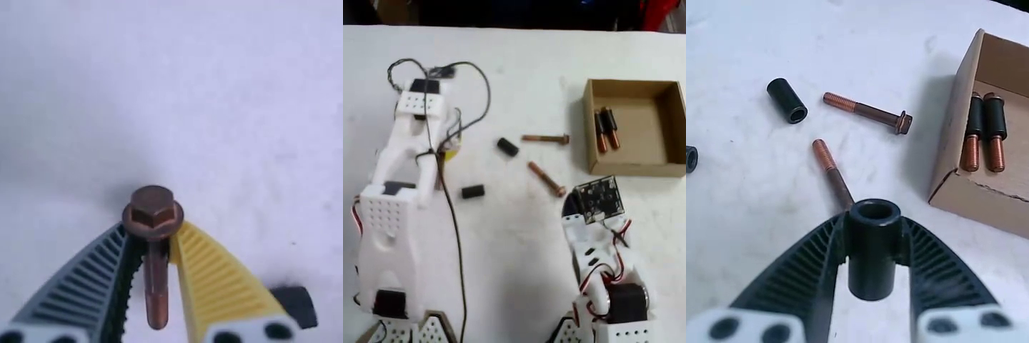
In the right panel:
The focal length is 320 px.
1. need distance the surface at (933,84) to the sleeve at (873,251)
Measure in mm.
219 millimetres
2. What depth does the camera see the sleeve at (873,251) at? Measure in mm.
124 millimetres
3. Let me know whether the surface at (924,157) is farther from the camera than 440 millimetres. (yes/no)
No
